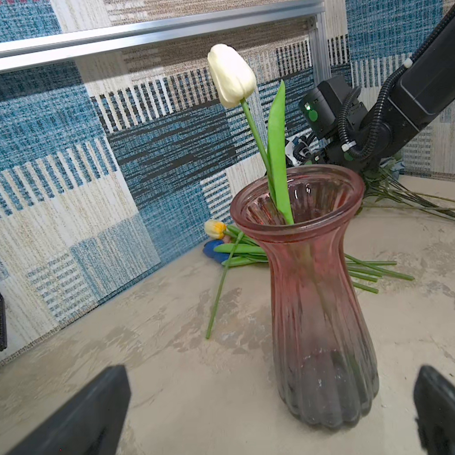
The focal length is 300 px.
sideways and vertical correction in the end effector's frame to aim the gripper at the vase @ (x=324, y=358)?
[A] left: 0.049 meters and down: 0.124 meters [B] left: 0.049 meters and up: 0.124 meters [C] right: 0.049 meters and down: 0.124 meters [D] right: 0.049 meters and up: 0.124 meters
[C] right: 0.049 meters and down: 0.124 meters
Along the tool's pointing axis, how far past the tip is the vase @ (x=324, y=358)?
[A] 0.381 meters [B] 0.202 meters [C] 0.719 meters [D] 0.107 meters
[D] 0.107 meters
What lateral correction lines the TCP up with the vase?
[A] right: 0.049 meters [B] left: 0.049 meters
[A] right: 0.049 meters
